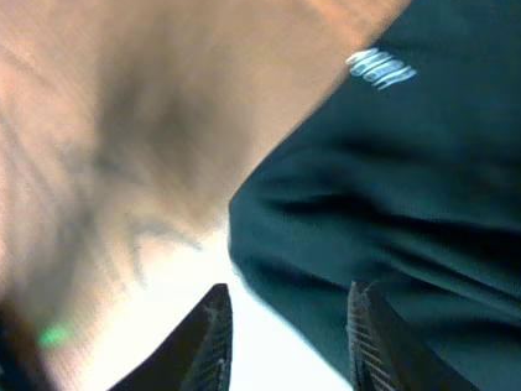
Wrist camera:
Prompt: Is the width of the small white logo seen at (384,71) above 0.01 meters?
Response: Yes.

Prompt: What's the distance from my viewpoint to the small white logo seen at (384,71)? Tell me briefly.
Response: Estimated at 0.252 meters.

